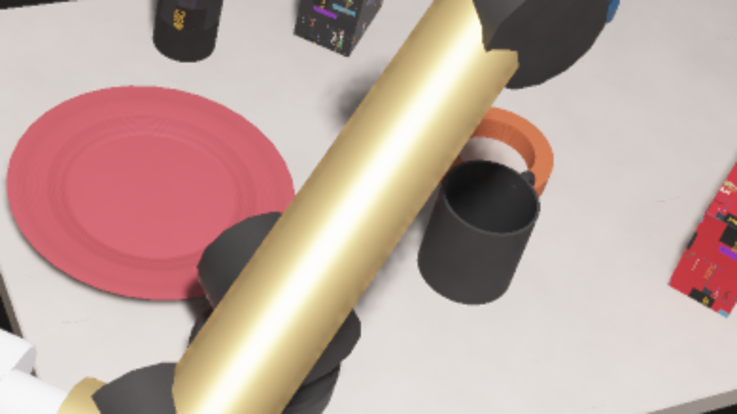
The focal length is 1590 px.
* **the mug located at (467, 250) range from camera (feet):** 4
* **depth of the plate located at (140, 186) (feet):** 5
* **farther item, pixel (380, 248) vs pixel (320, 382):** pixel (320, 382)
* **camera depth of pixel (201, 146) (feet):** 5
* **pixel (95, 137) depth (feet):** 5
